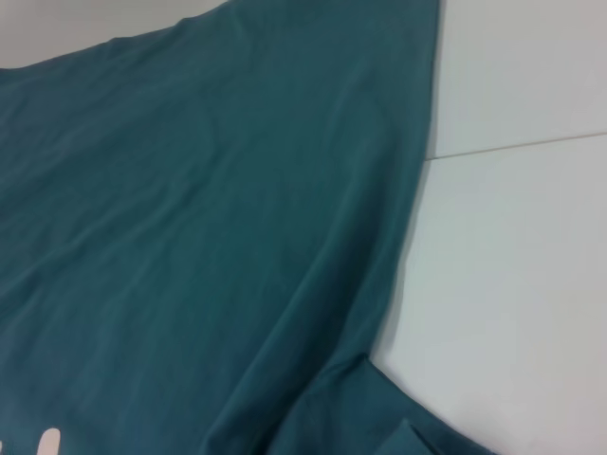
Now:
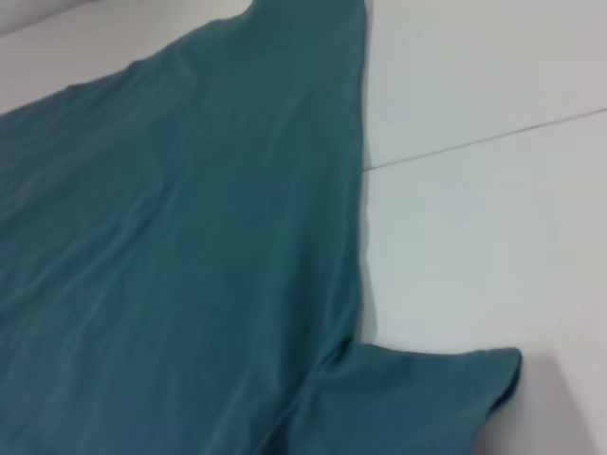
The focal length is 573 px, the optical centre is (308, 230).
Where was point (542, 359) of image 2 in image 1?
out of view
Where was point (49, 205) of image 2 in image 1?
[91, 162]
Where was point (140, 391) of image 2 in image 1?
[184, 370]
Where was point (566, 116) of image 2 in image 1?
out of view
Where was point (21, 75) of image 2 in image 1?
[63, 23]
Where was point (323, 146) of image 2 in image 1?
[387, 128]
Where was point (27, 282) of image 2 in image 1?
[65, 240]
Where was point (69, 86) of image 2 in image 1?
[114, 39]
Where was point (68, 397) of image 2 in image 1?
[107, 367]
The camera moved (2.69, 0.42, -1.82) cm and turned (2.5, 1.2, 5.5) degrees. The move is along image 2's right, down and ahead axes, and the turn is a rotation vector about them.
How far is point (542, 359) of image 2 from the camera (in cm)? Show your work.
In image 1: out of view, so can't triangulate
Depth by eye ~ 23.8 cm
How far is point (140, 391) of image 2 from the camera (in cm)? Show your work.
In image 1: (184, 370)
Lens distortion: small
Corrected for the turn = (184, 370) rotated by (-2.5, -1.2, -5.5) degrees = (185, 410)
Shift in x = 185 - 140 = 45 px
Pixels from centre = 185 - 308 = -123 px
Depth = (focal length * move right - pixels from centre * move ahead) / shift = (573 * 2.69 - (-123) * (-1.82)) / 45 = (1541.37 - 223.86) / 45 = 1317.51 / 45 = 29.3 cm
